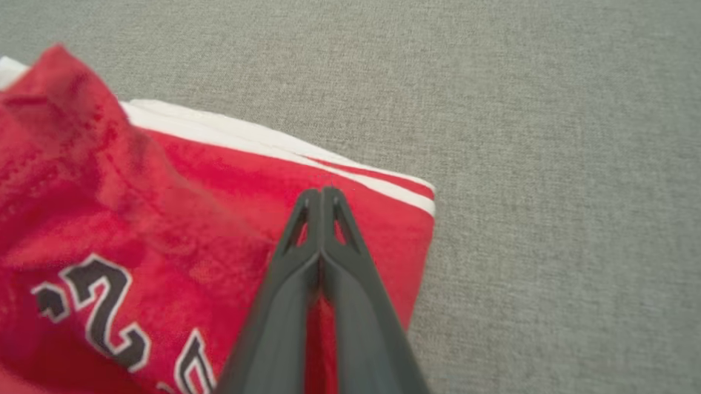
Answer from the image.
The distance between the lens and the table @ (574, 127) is 0.16 m.
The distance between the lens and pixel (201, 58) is 0.19 m.
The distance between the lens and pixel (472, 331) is 0.13 m.
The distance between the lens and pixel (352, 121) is 0.17 m.
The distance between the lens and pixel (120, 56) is 0.20 m.
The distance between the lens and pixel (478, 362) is 0.13 m.
